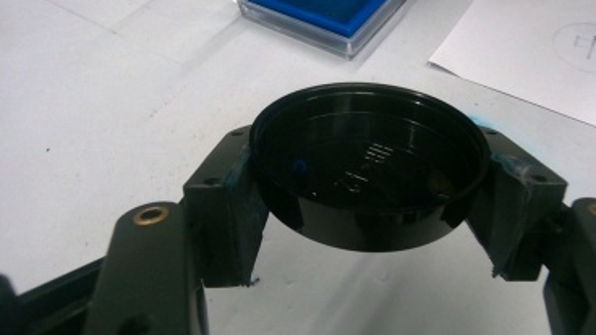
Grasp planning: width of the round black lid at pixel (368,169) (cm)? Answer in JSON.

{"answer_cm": 5.9}

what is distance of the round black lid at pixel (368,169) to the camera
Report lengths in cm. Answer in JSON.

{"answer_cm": 10.5}

